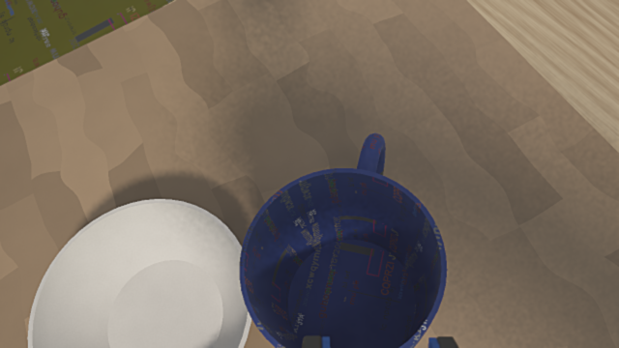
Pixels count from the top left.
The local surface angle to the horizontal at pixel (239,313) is 54°.
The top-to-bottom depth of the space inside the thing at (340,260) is 0.083 meters.
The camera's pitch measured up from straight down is 27°.
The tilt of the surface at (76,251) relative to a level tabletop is 66°.
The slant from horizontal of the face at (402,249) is 83°.
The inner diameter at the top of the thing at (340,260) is 0.084 meters.
